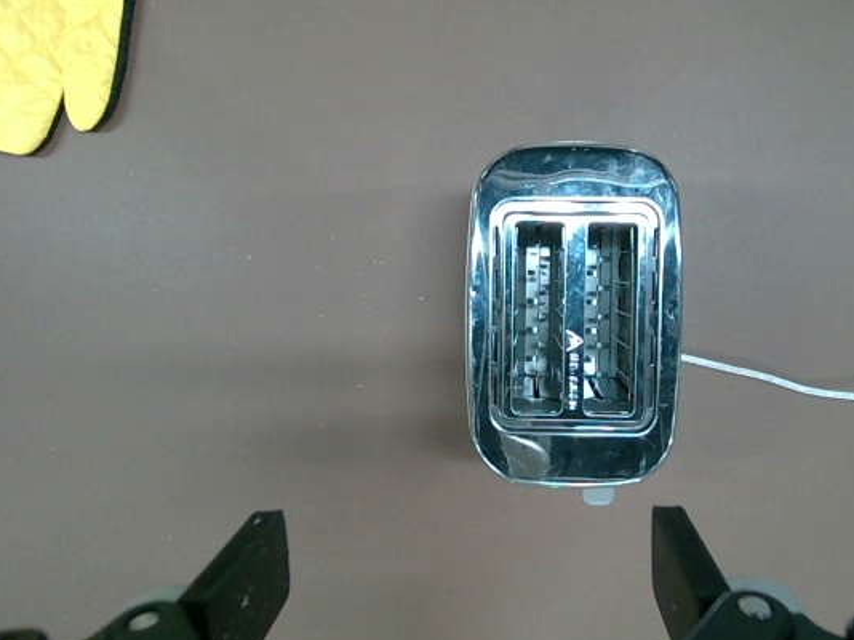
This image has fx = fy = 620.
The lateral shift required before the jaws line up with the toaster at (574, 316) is 5.9 cm to the right.
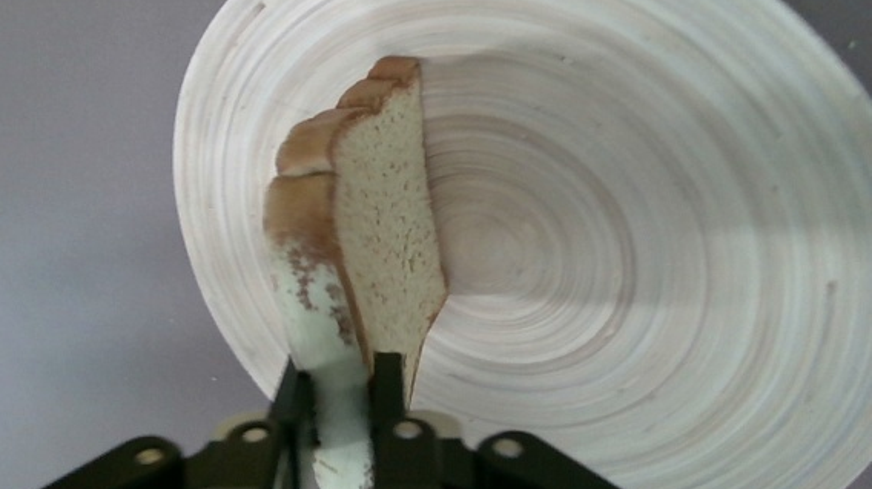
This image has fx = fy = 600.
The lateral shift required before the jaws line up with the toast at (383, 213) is 1.1 cm to the right.
